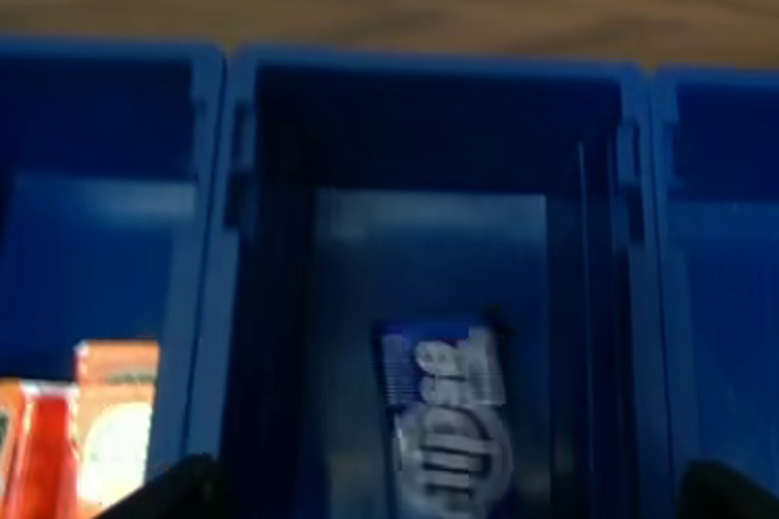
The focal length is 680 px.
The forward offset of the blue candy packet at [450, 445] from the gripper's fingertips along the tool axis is 7.2 cm.
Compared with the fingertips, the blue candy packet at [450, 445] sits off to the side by 0.6 cm left.
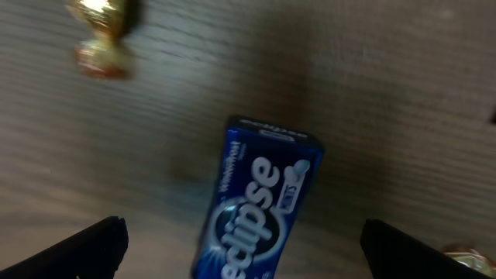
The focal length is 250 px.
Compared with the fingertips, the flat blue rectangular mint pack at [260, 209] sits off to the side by 0.5 cm right.
